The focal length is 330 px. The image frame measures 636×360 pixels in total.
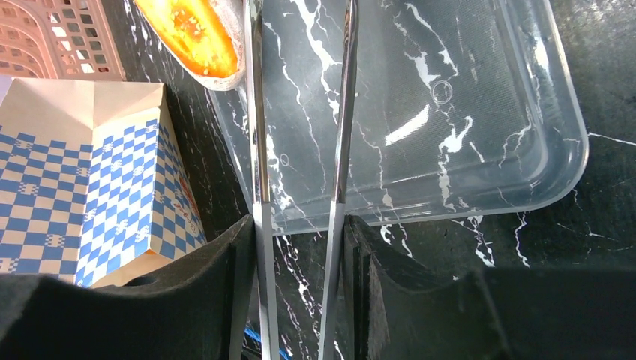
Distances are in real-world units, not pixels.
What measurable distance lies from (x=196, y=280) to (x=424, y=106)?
0.138 m

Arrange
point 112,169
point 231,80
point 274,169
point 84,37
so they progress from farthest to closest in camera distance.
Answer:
point 84,37 → point 112,169 → point 274,169 → point 231,80

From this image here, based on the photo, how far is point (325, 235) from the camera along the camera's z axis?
258mm

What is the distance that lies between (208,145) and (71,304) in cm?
34.9

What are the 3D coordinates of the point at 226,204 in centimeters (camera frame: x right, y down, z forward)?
(-10.7, 2.4, 37.8)

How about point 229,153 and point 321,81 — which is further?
point 229,153

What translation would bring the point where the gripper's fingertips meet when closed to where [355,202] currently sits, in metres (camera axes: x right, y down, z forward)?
(0.034, -0.004, 0.073)

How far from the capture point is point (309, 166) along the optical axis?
247 mm

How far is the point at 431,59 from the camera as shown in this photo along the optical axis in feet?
0.515

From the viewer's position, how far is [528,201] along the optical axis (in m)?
0.143

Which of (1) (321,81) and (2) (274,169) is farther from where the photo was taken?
(2) (274,169)

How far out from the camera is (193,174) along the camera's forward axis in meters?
0.425

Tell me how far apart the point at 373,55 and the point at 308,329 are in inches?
10.22

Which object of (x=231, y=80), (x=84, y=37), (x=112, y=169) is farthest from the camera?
(x=84, y=37)

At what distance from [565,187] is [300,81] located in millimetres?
166

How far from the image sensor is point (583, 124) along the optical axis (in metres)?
0.121

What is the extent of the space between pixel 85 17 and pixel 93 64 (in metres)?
0.074

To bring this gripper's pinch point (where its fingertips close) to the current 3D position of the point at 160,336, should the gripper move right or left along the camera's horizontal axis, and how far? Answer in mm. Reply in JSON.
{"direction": "left", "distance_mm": 19}

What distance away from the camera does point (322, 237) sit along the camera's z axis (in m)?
0.261

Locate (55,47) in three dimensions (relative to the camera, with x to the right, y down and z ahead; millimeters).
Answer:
(-383, -198, 469)

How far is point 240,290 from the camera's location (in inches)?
4.42

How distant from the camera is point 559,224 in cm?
13.7

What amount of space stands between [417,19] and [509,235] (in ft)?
0.369

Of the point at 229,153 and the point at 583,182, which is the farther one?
the point at 229,153

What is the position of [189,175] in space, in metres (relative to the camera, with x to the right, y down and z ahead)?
(-0.174, -0.010, 0.438)

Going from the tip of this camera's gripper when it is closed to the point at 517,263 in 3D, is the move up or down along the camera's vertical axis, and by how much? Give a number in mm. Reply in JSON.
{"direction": "down", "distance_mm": 21}

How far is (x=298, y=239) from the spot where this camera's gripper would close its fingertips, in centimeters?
14.1
